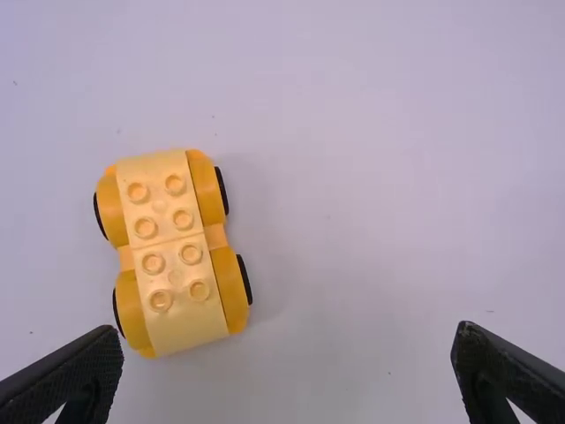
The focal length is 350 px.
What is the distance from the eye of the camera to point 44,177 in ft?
0.598

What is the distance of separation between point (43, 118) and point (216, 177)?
4.26 inches

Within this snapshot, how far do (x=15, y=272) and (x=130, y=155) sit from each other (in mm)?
81

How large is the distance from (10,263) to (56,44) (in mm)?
126

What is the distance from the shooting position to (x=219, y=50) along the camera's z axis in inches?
8.47

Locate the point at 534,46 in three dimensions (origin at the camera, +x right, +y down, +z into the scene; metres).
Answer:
(0.192, -0.130, 0.263)

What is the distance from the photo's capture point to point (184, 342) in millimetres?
148

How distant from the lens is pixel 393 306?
0.655ft

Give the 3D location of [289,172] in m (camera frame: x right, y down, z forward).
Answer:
(0.003, -0.026, 0.206)

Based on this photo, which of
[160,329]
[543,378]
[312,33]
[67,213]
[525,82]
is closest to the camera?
[543,378]

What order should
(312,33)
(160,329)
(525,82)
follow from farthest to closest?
1. (525,82)
2. (312,33)
3. (160,329)

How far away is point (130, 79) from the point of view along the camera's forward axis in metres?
0.201

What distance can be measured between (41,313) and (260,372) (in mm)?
113

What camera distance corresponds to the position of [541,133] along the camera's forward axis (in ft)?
0.807

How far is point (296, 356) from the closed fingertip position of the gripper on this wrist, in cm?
9.9

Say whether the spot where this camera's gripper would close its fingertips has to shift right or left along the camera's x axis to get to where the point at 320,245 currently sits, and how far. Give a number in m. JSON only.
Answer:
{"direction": "right", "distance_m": 0.021}

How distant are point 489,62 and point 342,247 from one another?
0.599 ft

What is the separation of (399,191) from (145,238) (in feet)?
0.494

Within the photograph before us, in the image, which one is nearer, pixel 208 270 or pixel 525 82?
pixel 208 270

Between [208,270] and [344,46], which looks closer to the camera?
[208,270]

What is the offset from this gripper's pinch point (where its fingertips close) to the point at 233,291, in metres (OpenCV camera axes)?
(-0.023, -0.001, 0.060)

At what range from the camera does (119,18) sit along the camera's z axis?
20.8 cm

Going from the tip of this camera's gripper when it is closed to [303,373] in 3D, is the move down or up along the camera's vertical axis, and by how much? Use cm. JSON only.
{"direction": "down", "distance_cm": 4.9}

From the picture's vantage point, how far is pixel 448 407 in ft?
0.633

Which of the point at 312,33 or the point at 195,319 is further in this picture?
the point at 312,33

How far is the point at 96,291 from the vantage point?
17.5cm

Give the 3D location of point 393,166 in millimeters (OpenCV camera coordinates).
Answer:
(69, -31, 219)
